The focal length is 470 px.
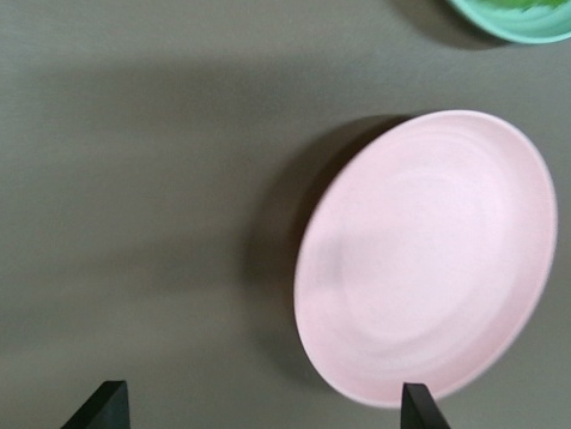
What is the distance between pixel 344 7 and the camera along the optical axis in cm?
26.4

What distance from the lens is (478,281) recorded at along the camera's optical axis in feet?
1.109

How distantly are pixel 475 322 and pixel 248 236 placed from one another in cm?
18.9

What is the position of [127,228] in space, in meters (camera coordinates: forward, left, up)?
(0.252, 0.085, -0.008)

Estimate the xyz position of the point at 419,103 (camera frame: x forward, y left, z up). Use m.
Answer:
(0.296, -0.085, 0.070)

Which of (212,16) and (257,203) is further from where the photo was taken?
(257,203)

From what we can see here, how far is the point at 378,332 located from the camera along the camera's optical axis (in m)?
0.318

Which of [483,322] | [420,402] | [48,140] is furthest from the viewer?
[483,322]

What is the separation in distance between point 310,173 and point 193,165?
70 mm

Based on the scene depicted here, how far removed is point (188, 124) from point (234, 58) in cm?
4.2

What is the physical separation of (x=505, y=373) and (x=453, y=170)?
19.8 cm

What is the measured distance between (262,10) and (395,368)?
247 millimetres

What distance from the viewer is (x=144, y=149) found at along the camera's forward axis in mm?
246

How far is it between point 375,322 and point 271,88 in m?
0.170

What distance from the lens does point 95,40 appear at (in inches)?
8.92

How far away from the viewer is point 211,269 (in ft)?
0.900

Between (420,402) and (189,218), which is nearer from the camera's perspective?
(420,402)

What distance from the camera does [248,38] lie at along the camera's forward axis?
25.0 cm

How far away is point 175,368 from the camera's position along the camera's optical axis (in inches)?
11.02

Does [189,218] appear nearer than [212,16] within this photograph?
No

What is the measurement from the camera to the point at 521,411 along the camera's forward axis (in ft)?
1.329

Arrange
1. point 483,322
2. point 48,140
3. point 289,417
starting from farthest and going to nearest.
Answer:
point 483,322, point 289,417, point 48,140

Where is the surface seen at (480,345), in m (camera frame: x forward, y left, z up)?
(0.338, -0.145, -0.098)
